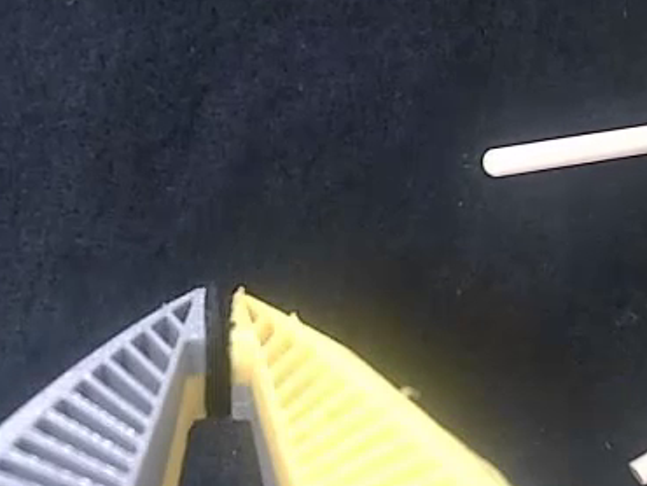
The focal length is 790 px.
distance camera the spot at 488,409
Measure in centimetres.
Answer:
Around 16.0 cm
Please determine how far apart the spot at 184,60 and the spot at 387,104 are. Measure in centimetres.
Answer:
Around 4.5 cm
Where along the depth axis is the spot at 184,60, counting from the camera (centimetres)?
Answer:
Around 16.8 cm
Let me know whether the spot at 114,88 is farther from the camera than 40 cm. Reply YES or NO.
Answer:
NO
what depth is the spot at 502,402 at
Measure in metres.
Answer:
Around 0.160 m
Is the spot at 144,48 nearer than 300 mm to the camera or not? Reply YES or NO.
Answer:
YES
